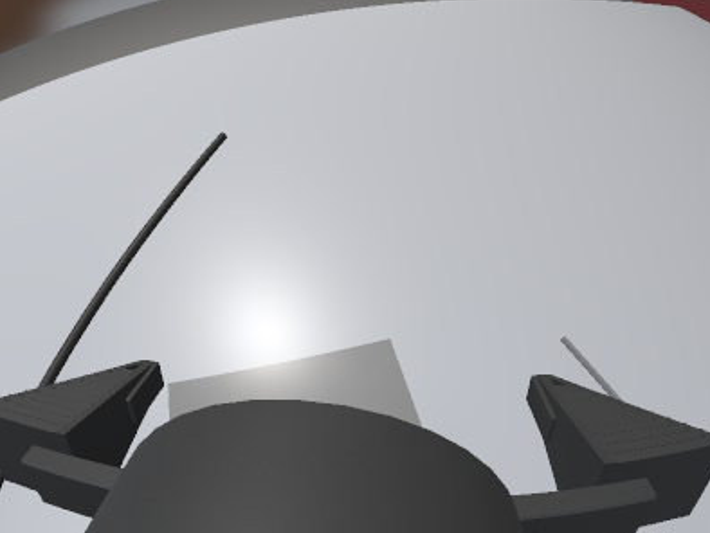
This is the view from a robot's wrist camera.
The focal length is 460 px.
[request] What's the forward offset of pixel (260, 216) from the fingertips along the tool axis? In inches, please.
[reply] 5.1 inches.
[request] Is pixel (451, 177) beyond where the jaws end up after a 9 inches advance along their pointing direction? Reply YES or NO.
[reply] NO.
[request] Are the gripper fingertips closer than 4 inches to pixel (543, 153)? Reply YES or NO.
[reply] NO.
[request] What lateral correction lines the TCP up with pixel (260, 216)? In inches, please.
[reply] 2.1 inches left.
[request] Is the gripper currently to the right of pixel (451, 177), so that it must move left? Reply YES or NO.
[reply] NO.
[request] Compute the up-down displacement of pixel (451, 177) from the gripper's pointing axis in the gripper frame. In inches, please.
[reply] 1.1 inches up.
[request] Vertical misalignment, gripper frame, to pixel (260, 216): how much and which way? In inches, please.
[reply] 0.5 inches up.
